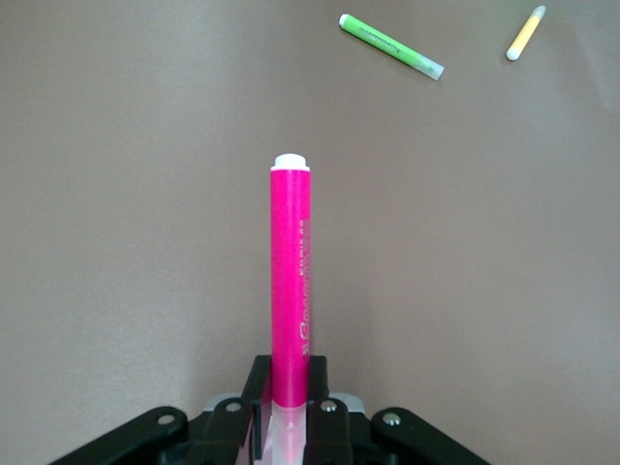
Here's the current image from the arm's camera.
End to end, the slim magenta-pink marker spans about 0.10 m.
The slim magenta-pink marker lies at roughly 0.14 m from the camera.
